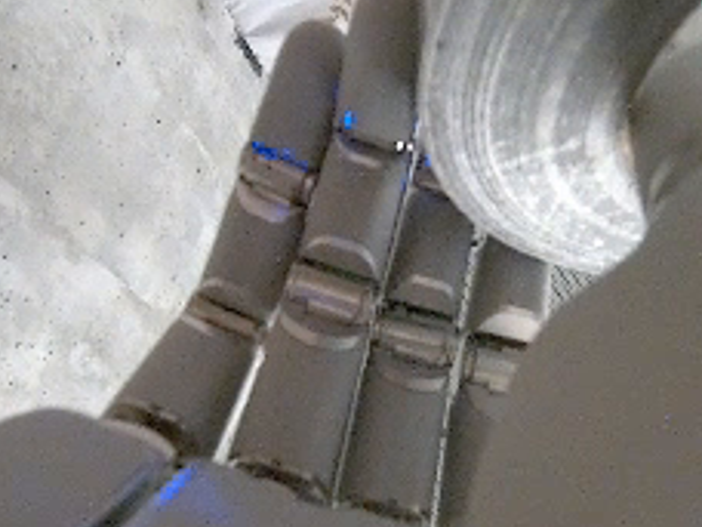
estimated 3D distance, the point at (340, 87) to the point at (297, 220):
24 millimetres
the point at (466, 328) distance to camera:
131 millimetres
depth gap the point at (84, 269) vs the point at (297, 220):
613 millimetres
